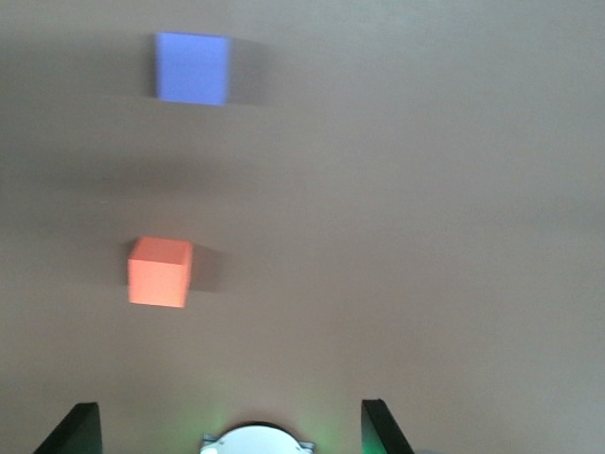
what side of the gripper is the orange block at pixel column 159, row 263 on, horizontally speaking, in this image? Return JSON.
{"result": "left"}
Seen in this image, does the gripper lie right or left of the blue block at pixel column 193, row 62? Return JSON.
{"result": "right"}
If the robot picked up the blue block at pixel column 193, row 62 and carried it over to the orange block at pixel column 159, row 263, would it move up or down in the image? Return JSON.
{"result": "down"}
